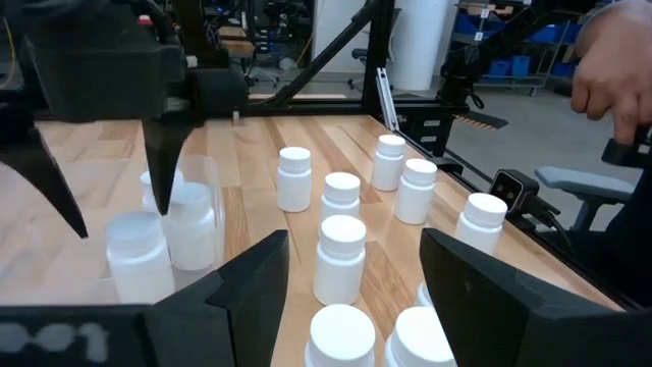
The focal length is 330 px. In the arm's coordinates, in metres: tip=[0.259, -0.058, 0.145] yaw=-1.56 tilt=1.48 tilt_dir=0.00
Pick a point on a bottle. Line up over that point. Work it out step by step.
Bottle: pixel (415, 195)
Where the gripper would land: below the image
Offset right in the image ≈ 0.096 m
Offset up in the image ≈ 0.245 m
Image right, in the arm's axes = (cos(yaw), sin(yaw)) = (cos(-1.56), sin(-1.56)) = (0.011, -1.000)
Image up, in the arm's axes = (-sin(yaw), cos(yaw)) = (1.000, 0.011)
Move = offset right * image right + offset up * image up = 0.096 * (0.011, -1.000) + 0.245 * (1.000, 0.011) = (0.246, -0.093) m
New position = tip + move = (0.259, -0.058) + (0.246, -0.093) = (0.505, -0.151) m
Distance to move = sqrt(0.246^2 + (-0.093)^2) = 0.263 m
Lined up before moving (within 0.02 m)? 0.263 >= 0.02, so no
